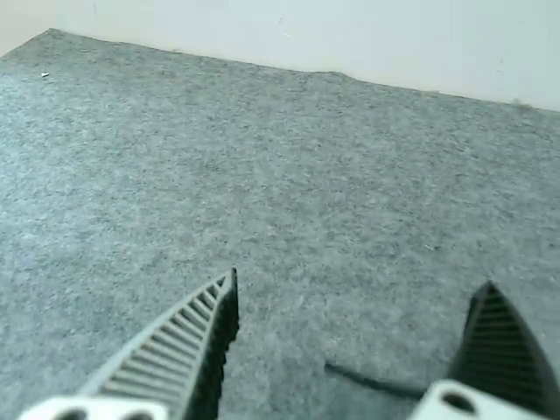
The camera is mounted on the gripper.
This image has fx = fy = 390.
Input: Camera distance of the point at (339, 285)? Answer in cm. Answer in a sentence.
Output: Relative to the camera, the point at (339, 285) sits at a depth of 24.1 cm.
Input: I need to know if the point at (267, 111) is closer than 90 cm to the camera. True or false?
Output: true
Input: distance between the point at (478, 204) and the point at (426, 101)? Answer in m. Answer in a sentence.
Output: The actual distance between the point at (478, 204) and the point at (426, 101) is close to 0.149 m.
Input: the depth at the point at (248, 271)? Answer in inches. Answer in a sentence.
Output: The point at (248, 271) appears at a camera distance of 9.7 in.
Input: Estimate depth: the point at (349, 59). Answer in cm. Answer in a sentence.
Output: The camera sees the point at (349, 59) at a depth of 42.5 cm.
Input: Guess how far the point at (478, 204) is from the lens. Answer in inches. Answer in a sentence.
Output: Relative to the camera, the point at (478, 204) sits at a depth of 11.7 in.
